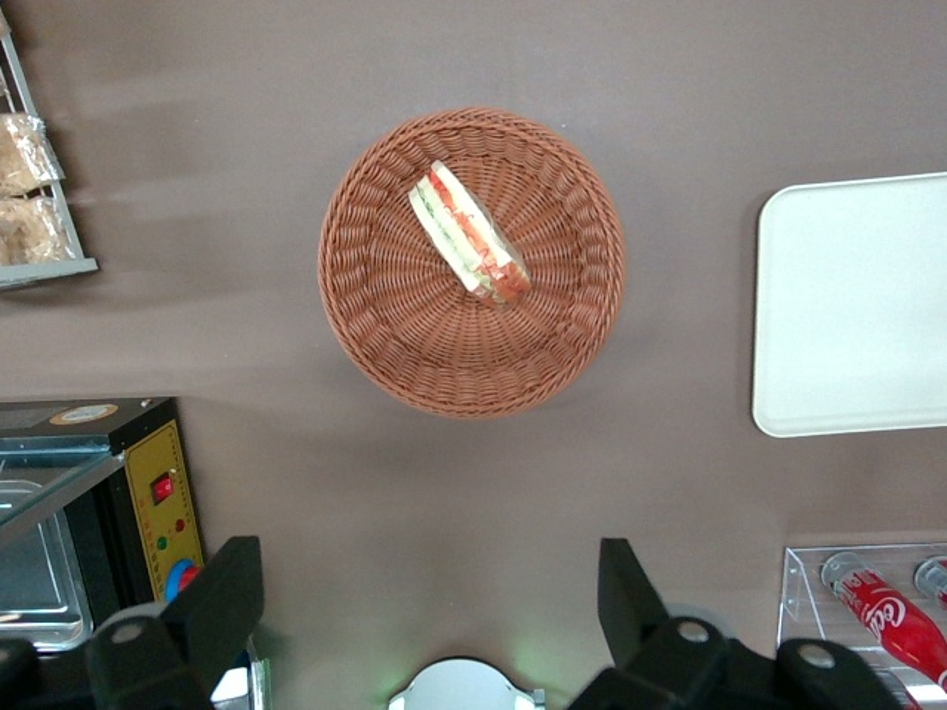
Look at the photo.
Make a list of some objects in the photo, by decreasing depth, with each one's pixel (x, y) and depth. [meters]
- clear plastic bin: [808, 608]; 0.689 m
- brown wicker basket: [391, 301]; 0.599 m
- white tray: [851, 318]; 0.599 m
- packaged bread: [31, 231]; 0.561 m
- red cola bottle: [910, 636]; 0.553 m
- black yellow toaster oven: [98, 514]; 0.540 m
- wrapped sandwich: [456, 222]; 0.497 m

